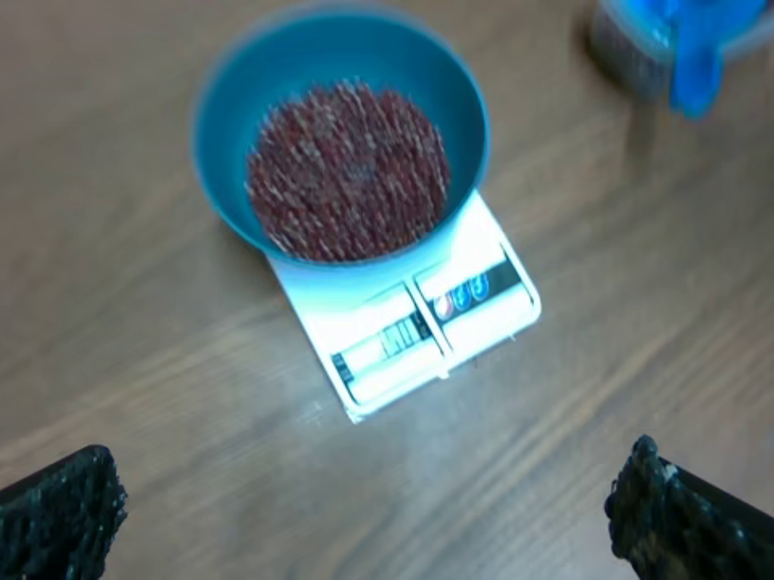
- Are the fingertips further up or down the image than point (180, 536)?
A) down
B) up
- B
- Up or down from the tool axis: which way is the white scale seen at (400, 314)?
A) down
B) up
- A
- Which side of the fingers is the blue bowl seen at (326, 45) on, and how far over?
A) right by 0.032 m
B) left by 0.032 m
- B
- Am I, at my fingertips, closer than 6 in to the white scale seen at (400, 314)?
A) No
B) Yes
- A
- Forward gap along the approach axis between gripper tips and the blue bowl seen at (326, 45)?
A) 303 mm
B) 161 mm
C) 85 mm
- A
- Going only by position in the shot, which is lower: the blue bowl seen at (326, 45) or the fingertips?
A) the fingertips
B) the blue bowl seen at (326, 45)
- A
